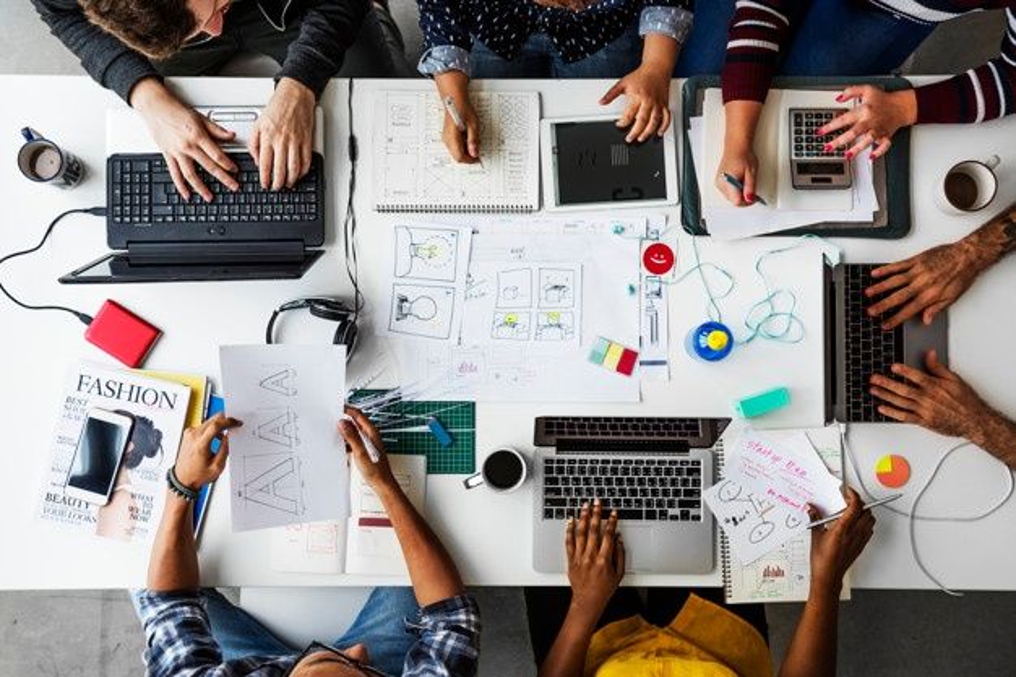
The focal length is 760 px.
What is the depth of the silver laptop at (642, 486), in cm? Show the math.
Edges: (533, 472), (717, 472)
Real size: about 31.1 cm
Size in the image = 717 - 533 = 184 px
Depth = focal length * real size / size in the image = 760 * 31.1 / 184 = 128.5 cm
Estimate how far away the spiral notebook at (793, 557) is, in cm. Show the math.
Edges: (804, 433), (803, 601)
Real size: about 28.1 cm
Size in the image = sqrt((804 - 803)^2 + (601 - 433)^2) = 168 px
Depth = focal length * real size / size in the image = 760 * 28.1 / 168 = 127.1 cm
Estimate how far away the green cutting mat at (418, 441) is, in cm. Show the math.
Edges: (373, 422), (475, 422)
Real size: about 17.5 cm
Size in the image = 475 - 373 = 102 px
Depth = focal length * real size / size in the image = 760 * 17.5 / 102 = 130.4 cm
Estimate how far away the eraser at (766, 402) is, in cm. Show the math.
Edges: (736, 412), (791, 393)
Real size: about 9.8 cm
Size in the image = sqrt((791 - 736)^2 + (412 - 393)^2) = 58 px
Depth = focal length * real size / size in the image = 760 * 9.8 / 58 = 128.4 cm
